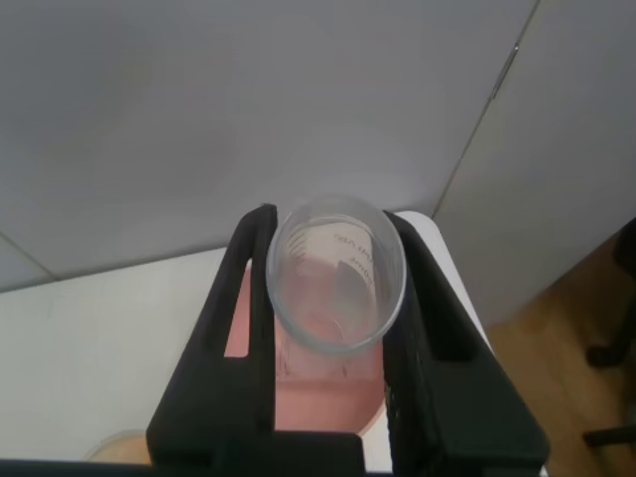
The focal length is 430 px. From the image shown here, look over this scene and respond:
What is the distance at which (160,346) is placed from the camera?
0.377m

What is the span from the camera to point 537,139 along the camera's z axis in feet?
1.333

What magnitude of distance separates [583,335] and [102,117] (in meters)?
1.214

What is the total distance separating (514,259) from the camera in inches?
27.42

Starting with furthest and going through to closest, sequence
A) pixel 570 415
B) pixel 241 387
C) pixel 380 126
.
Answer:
pixel 570 415, pixel 380 126, pixel 241 387

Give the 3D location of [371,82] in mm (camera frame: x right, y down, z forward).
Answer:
(35, -104, 292)

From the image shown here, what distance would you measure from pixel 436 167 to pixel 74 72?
0.299 meters

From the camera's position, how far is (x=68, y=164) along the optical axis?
282mm

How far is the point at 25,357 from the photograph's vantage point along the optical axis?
368 mm

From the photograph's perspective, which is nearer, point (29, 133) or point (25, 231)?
point (29, 133)

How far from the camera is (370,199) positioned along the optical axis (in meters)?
0.422

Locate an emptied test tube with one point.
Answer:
(334, 270)

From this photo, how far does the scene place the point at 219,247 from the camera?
42.9cm

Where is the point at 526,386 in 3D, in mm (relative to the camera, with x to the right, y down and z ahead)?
(494, 351, 1048)

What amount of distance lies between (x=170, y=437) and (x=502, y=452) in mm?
50

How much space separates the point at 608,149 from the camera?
0.464 metres

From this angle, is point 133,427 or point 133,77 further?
point 133,427

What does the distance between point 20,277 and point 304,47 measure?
13.48 inches
